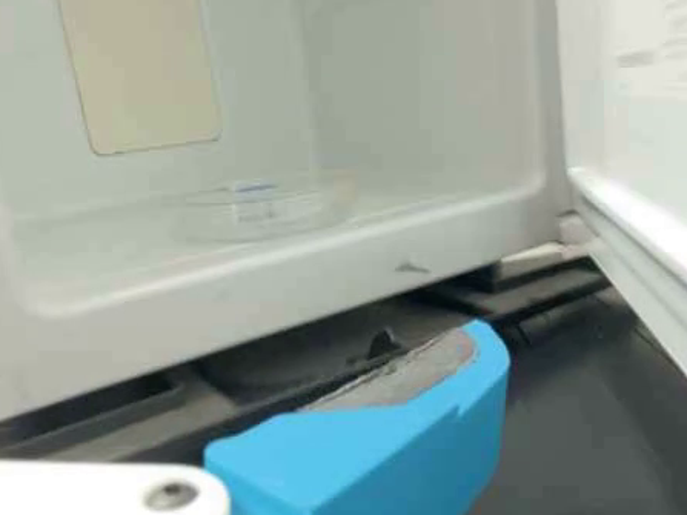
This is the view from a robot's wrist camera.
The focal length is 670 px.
I want to know how far the surface at (415, 194) is from the camera.
(a) 0.223 metres (b) 0.413 metres
Answer: (b) 0.413 metres
From the camera, how far is the surface at (199, 386)?
(a) 0.601 metres (b) 0.289 metres (c) 2.610 metres (d) 1.253 metres
Answer: (b) 0.289 metres
What's the z-distance of the surface at (555, 440) from the camera?
(a) 0.242 metres (b) 0.492 metres (c) 0.997 metres
Answer: (a) 0.242 metres
Estimate the camera's range to the surface at (617, 111).
(a) 0.124 metres (b) 0.252 metres
Answer: (b) 0.252 metres
how far is the surface at (555, 440) from the surface at (415, 194) in real life
(a) 0.089 metres (b) 0.204 metres (c) 0.135 metres
Answer: (b) 0.204 metres
